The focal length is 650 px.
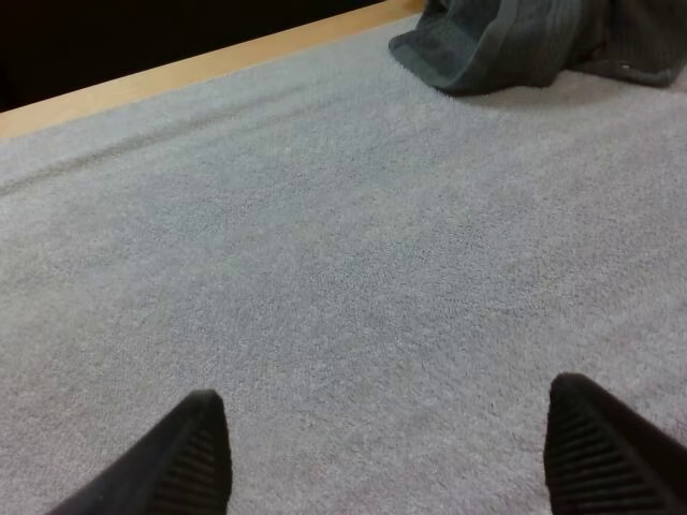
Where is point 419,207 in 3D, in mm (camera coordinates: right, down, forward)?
(46, -46, 483)

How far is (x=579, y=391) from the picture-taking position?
0.095 meters

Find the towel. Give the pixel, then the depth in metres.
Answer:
(526, 44), 0.540 metres

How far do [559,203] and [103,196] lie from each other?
35.5cm

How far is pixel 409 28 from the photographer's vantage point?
0.673 metres

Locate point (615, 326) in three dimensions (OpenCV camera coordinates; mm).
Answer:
(153, 34, 390)

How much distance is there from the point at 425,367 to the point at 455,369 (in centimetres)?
1.8

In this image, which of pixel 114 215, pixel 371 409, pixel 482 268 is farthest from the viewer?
pixel 114 215

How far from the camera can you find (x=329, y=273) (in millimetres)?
447

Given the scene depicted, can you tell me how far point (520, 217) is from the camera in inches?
18.29

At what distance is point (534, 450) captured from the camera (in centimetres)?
34.2

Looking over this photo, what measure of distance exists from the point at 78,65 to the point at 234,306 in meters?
0.639

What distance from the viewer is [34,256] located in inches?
19.29

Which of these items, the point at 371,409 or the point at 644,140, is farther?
the point at 644,140

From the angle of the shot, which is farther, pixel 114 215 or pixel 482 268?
pixel 114 215

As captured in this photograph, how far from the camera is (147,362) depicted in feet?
1.347

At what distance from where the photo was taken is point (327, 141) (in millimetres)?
554

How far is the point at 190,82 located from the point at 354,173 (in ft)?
0.750
